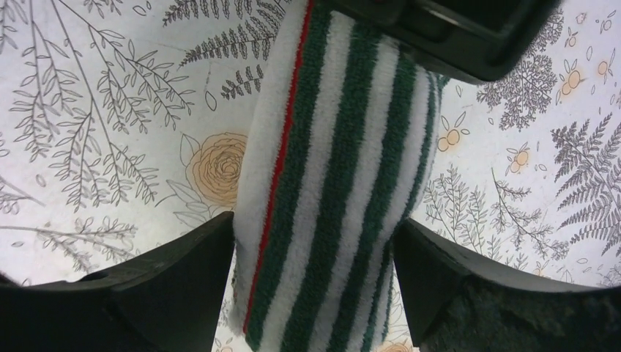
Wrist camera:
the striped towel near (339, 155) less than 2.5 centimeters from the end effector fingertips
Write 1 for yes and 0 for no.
0

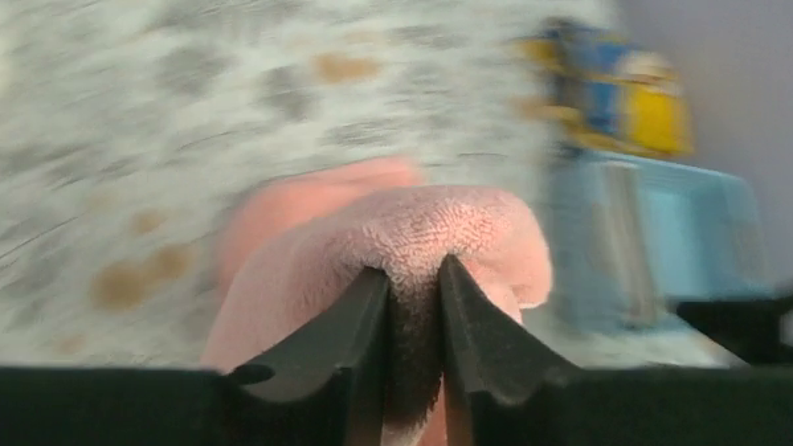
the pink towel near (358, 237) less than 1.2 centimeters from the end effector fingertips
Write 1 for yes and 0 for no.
0

